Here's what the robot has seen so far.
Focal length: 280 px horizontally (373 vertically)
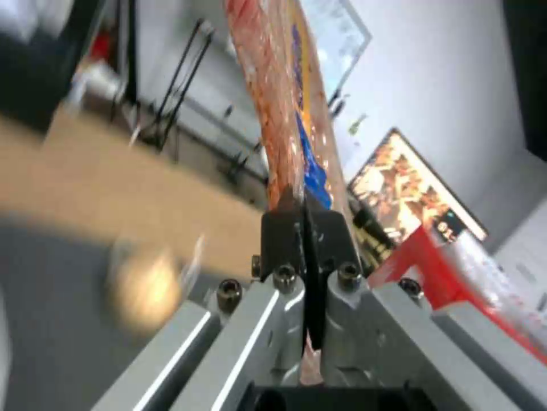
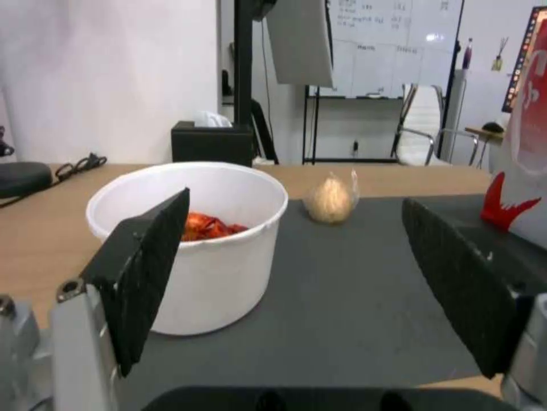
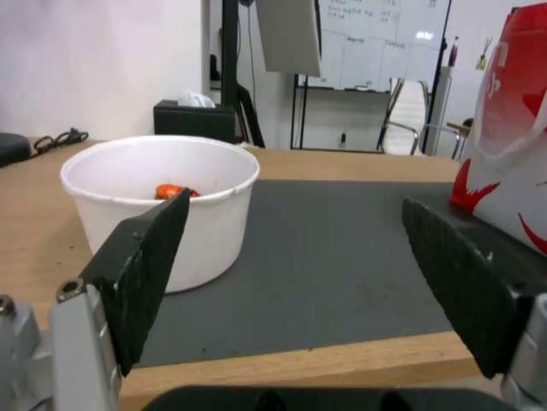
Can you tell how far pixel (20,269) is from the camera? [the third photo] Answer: 0.32m or so.
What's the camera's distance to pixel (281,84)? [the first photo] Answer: About 0.15m from the camera.
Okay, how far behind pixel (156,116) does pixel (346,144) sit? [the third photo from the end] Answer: I'd say 1.06m.
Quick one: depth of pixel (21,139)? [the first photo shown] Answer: Roughly 0.37m from the viewpoint.
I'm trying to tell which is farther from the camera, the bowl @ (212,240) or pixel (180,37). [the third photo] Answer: Pixel (180,37) is deeper.
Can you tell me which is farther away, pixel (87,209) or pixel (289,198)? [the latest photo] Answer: Pixel (289,198).
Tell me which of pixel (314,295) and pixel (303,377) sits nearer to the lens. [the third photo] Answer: I'd say pixel (303,377).
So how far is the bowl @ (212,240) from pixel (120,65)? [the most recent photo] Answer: Approximately 0.64m.
